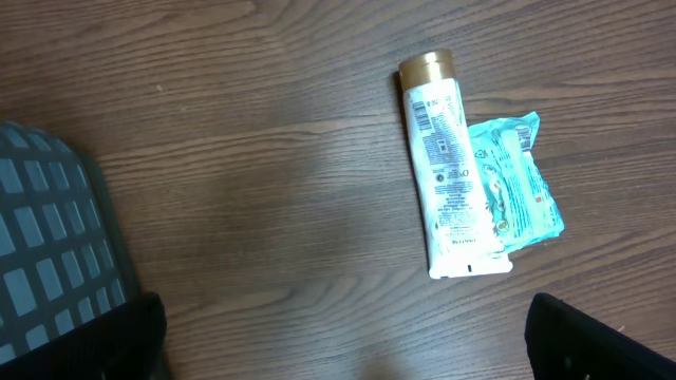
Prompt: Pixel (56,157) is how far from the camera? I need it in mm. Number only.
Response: 263

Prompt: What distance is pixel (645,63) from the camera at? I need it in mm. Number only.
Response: 341

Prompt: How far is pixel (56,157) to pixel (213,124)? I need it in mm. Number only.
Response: 127

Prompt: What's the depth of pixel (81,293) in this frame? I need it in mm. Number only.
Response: 240

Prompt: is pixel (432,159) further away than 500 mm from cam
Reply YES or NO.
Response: NO

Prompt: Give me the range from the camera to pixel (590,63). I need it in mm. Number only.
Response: 340

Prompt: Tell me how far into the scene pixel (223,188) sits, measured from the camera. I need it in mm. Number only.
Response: 340

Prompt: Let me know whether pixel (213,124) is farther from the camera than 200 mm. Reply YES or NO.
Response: YES

